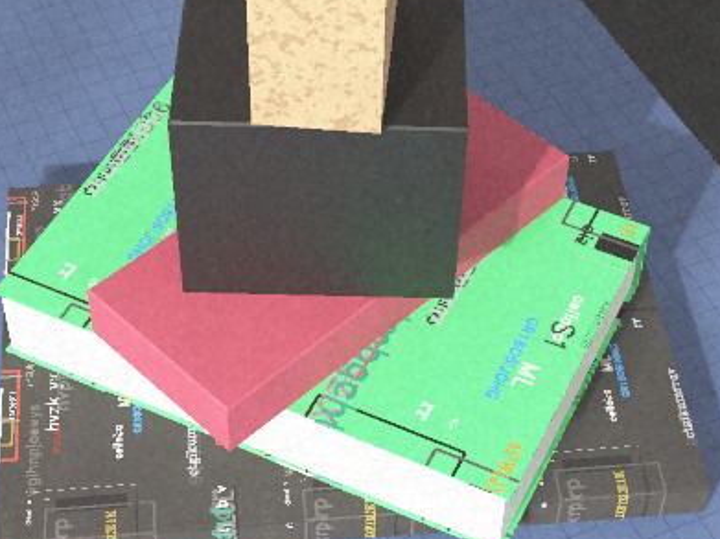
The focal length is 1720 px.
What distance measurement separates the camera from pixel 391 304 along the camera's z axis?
0.575 meters

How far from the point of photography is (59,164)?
70.1cm

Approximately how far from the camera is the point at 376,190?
1.730ft

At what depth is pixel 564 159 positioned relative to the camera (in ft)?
2.003

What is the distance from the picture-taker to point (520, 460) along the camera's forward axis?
1.805ft

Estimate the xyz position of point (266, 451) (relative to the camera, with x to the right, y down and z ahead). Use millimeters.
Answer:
(-32, 62, 589)

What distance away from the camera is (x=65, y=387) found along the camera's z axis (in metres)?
0.608

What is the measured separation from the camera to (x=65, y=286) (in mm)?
596

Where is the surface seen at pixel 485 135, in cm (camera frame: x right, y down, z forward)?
(4.5, -4.8, 61.7)

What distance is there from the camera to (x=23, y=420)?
59.8cm

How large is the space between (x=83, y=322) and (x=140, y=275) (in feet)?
0.101

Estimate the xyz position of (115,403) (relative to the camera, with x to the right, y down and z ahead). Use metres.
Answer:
(-0.086, 0.047, 0.603)

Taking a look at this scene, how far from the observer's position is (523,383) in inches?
22.49
